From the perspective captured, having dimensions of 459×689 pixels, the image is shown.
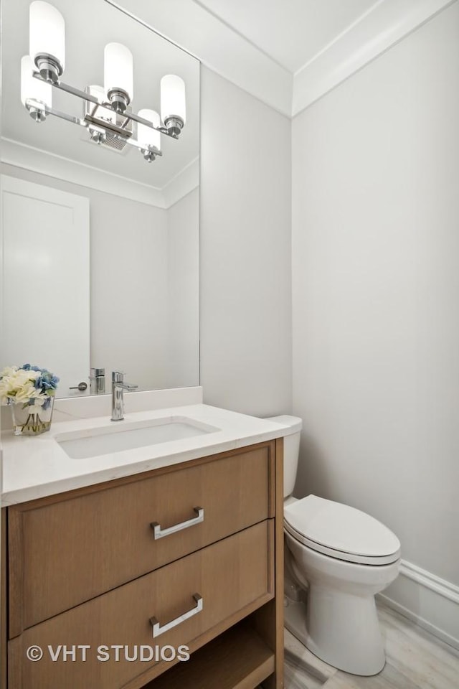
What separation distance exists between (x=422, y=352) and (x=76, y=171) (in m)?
1.48

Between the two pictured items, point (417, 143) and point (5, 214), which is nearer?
point (5, 214)

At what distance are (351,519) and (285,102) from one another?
2.05 metres

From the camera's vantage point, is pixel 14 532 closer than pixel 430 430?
Yes

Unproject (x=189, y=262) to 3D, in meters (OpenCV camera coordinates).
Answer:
(-0.18, -0.36, 1.54)

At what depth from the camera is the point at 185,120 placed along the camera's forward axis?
1.51m

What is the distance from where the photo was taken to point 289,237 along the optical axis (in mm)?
1931

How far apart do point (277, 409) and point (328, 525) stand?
658mm

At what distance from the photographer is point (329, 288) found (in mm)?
1741

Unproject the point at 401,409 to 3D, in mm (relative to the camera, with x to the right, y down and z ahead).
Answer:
(717, 270, 1455)

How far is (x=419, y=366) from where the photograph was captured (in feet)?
4.59

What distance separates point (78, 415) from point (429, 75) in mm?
1841

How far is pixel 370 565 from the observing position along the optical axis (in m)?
1.12

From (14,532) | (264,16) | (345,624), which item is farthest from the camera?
(264,16)

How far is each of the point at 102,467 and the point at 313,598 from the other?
1.07 m

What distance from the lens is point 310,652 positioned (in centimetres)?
128

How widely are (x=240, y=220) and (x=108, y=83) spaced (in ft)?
2.43

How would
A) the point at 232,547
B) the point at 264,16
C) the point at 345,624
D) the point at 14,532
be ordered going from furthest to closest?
the point at 264,16 > the point at 345,624 > the point at 232,547 > the point at 14,532

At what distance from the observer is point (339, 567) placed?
1.15 metres

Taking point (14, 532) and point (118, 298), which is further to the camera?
point (118, 298)

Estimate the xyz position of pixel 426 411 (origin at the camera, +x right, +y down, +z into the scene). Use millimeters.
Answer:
(776, 264, 1379)

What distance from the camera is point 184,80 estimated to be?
152 centimetres

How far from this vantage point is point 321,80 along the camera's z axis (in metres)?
1.74
